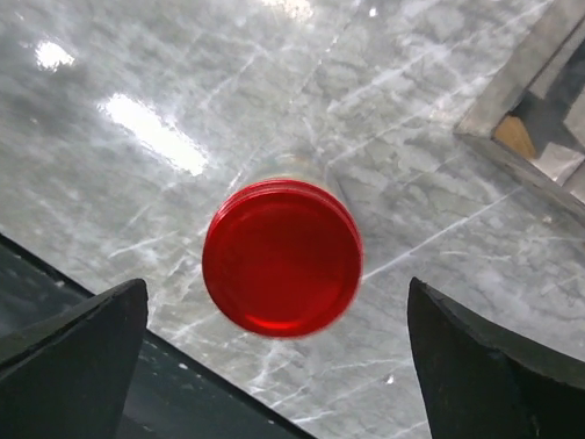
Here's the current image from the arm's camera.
the red lid seen at (283, 243) distance to camera (inches):
6.8
width of the red lid seen at (283, 243) (inches):
2.4
